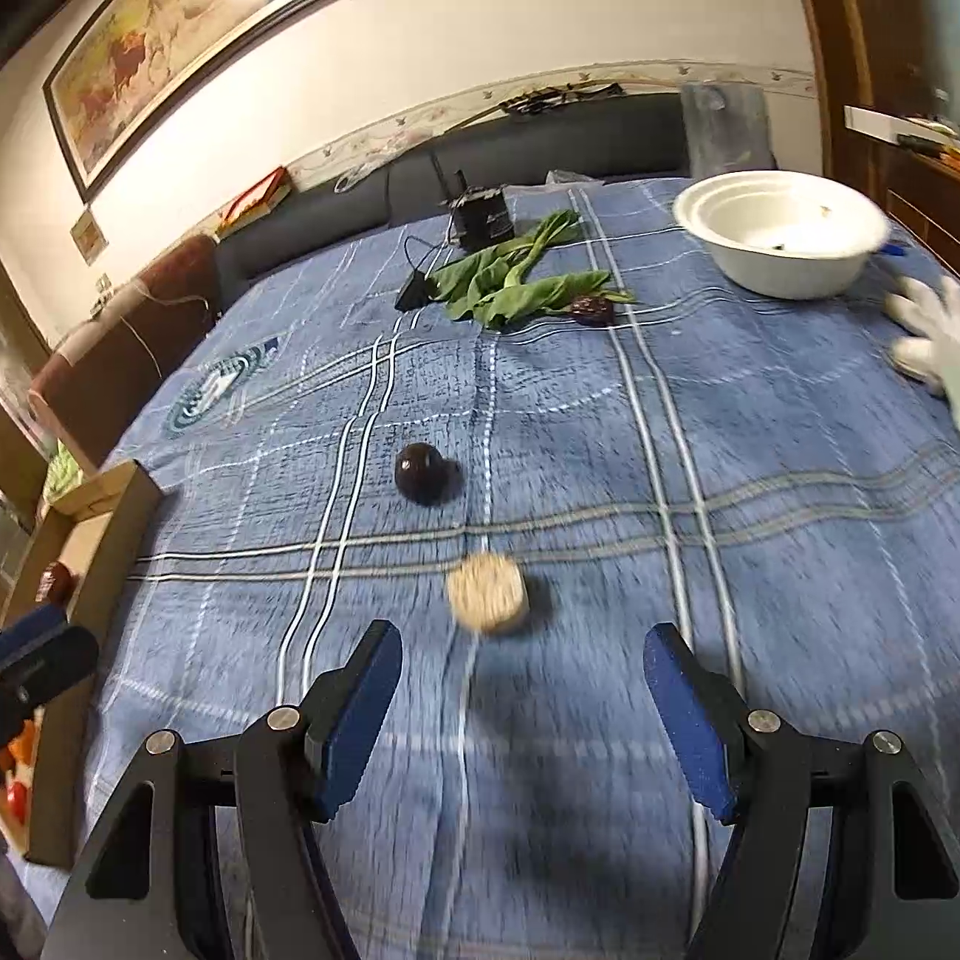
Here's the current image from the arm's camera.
<question>How wide do my fingers need to spread to hold the pale round fruit in cm?</question>
<answer>~2.7 centimetres</answer>
<question>Figure out whether the white bowl or the pale round fruit is nearer the camera.</question>
<answer>the pale round fruit</answer>
<question>For this image, determine the depth of the blue plaid tablecloth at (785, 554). Answer in cm.</question>
<answer>~13.9 centimetres</answer>
